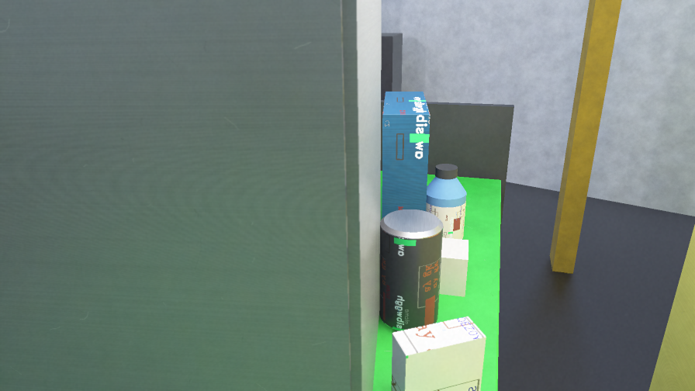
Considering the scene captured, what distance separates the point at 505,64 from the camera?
2.664 meters

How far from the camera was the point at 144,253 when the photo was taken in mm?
282

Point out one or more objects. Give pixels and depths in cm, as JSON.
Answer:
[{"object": "can", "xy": [409, 268], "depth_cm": 48.7}, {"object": "bottle", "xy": [447, 200], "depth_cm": 65.2}, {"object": "box", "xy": [405, 151], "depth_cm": 60.5}]

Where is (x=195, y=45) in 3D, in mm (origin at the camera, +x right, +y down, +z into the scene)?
(-74, -73, 233)

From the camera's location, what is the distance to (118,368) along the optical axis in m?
0.320

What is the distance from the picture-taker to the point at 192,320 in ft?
0.976

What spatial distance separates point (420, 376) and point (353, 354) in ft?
0.373

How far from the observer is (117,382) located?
324 millimetres

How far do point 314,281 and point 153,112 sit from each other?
4.98 inches

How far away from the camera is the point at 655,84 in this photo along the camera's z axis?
2.293 m

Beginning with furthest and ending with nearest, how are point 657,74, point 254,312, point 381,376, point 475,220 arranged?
1. point 657,74
2. point 475,220
3. point 381,376
4. point 254,312

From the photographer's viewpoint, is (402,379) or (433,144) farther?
(433,144)

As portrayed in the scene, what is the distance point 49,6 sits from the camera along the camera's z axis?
0.234m

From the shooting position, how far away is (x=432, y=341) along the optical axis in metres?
0.386

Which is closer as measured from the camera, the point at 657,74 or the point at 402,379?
the point at 402,379

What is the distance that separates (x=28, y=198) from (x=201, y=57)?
0.456 ft

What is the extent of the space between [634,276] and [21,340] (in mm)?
2070

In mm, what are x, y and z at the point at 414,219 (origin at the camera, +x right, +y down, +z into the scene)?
(71, 26, 504)
